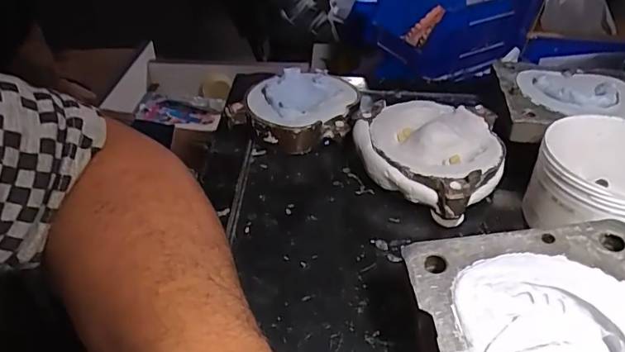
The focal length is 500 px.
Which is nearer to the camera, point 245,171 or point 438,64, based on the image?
point 245,171

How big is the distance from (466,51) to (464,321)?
0.391 m

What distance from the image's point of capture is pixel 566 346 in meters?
0.205

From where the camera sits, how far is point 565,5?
0.851 m

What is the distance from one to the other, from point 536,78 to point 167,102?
30.62 inches

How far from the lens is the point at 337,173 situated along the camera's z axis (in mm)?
391

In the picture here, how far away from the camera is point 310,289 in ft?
0.966

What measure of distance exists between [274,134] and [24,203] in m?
0.194

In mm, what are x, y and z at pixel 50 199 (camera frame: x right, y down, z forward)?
(-134, 12, 257)

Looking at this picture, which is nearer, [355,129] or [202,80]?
[355,129]

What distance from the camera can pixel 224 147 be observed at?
413mm

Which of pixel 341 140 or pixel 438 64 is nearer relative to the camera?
pixel 341 140

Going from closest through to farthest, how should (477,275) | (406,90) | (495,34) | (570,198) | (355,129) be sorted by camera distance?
(477,275) → (570,198) → (355,129) → (406,90) → (495,34)

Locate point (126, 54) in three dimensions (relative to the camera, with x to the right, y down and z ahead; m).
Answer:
(-0.410, -0.268, 1.107)

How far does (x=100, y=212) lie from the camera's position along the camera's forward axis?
246 millimetres

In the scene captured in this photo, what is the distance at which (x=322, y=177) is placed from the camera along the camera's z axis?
1.276ft

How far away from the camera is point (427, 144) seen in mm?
362

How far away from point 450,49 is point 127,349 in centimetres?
44.2

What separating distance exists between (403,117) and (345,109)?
5.2 cm

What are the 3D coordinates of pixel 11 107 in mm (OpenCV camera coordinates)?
(-149, -34, 249)

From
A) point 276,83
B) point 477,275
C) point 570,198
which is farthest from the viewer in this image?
point 276,83

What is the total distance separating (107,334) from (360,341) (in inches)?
5.03

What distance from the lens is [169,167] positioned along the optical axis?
0.276m
